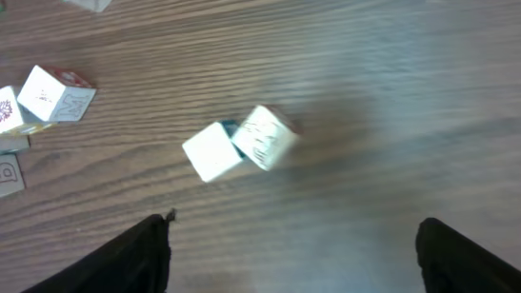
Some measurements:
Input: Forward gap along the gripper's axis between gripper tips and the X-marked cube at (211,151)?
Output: 3.9 inches
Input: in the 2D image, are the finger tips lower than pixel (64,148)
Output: yes
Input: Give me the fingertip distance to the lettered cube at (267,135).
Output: 4.0 inches
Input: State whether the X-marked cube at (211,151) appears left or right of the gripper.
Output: left
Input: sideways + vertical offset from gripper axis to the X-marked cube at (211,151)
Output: left 2.2 inches, down 1.1 inches
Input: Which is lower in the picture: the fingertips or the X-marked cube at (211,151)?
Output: the fingertips
